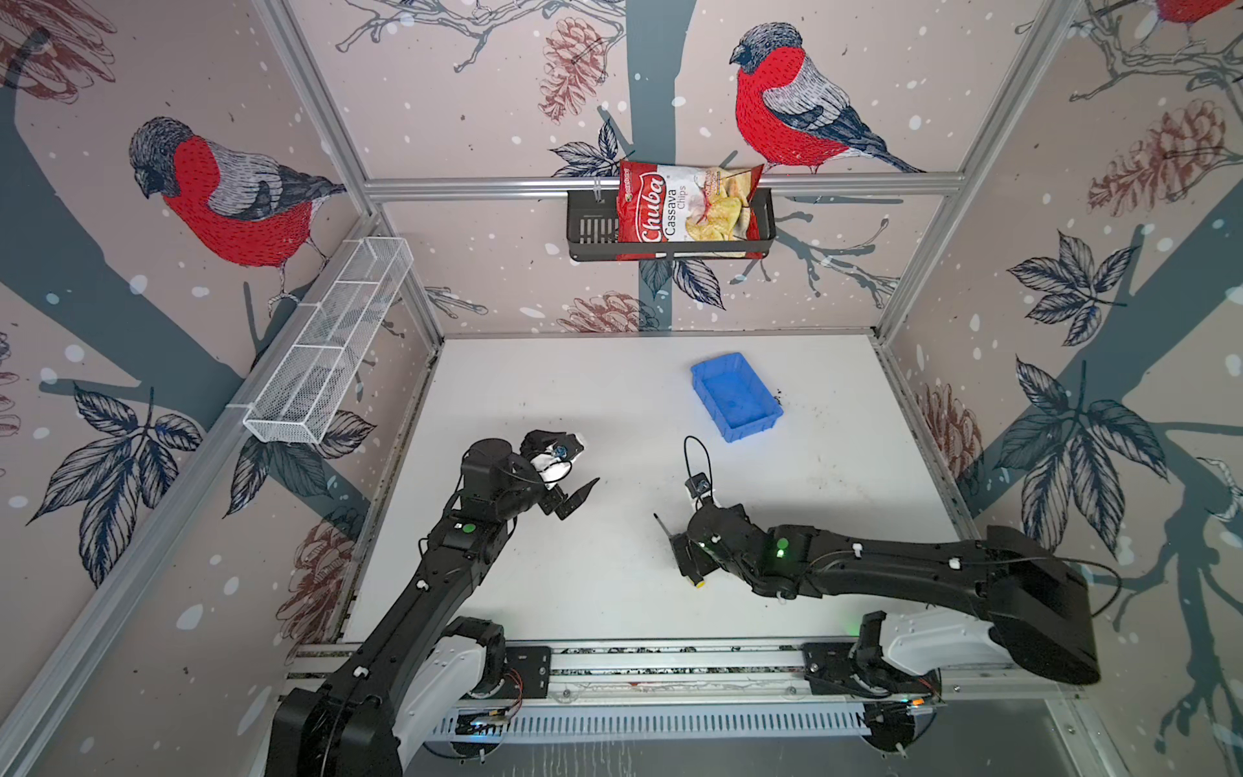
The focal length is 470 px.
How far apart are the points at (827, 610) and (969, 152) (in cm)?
89.9
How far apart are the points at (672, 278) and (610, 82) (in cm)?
45.1
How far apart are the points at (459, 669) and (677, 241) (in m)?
0.760
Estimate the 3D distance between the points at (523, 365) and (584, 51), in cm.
69.7
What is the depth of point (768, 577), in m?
0.592
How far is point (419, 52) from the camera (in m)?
0.791
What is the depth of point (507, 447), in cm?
64.8
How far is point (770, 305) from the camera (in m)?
1.227
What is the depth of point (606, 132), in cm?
89.7
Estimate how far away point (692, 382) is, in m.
1.113
